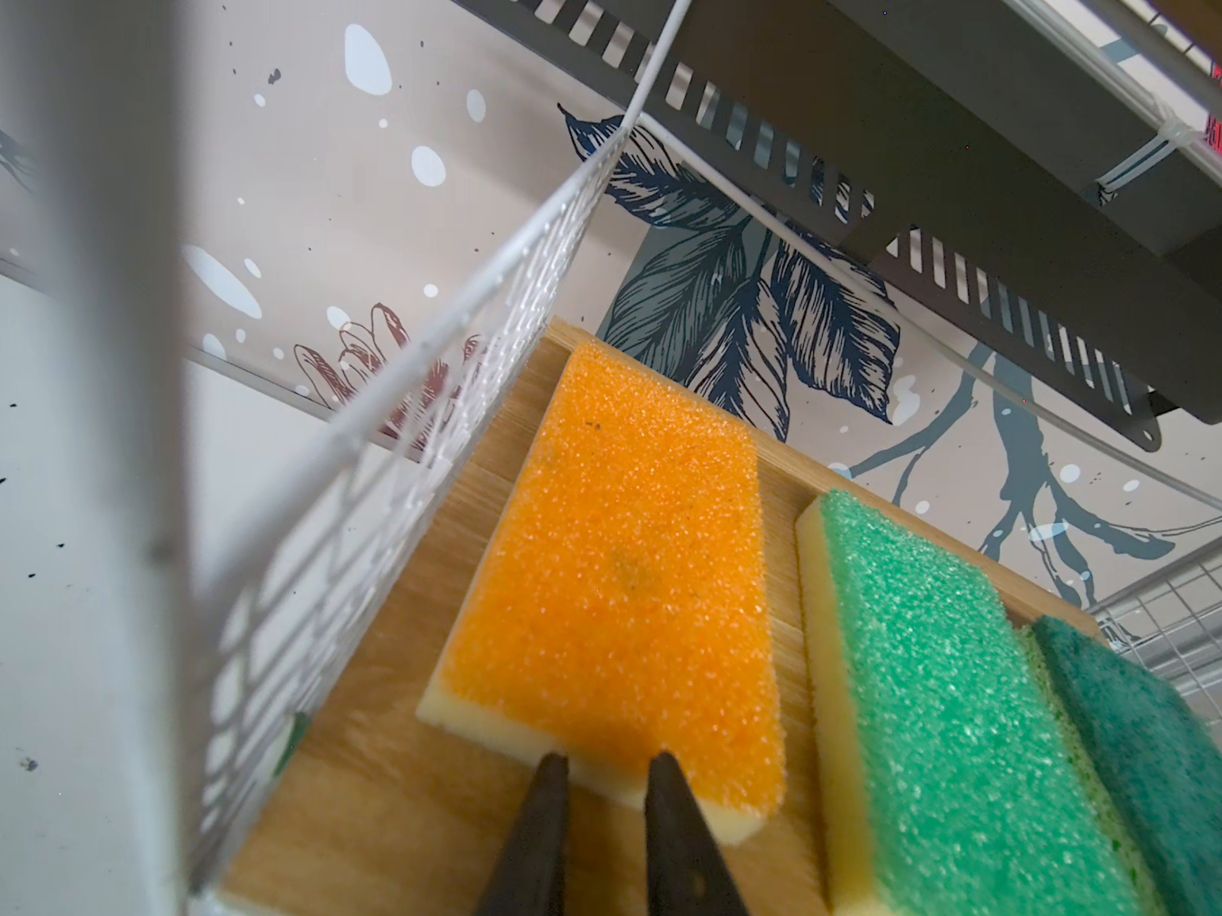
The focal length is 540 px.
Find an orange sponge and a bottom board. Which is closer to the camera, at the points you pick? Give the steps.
Orange sponge: at (609, 643), depth ≈ 10.6 cm
Bottom board: at (365, 858), depth ≈ 8.4 cm
Depths: 8.4 < 10.6
Answer: bottom board
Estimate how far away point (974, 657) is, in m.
0.157
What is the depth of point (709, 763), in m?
0.099
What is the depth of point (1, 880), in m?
0.222
